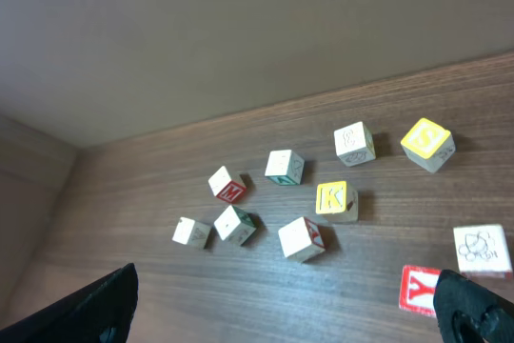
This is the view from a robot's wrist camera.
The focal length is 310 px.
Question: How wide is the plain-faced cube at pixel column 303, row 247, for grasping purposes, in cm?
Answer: 3.9 centimetres

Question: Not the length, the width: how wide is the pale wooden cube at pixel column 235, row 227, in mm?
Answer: 38 millimetres

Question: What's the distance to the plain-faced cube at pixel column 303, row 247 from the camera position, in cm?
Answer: 27.9 centimetres

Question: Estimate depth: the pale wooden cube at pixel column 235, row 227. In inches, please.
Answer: 13.2 inches

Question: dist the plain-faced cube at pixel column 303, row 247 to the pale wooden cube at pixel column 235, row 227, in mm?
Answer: 91 millimetres

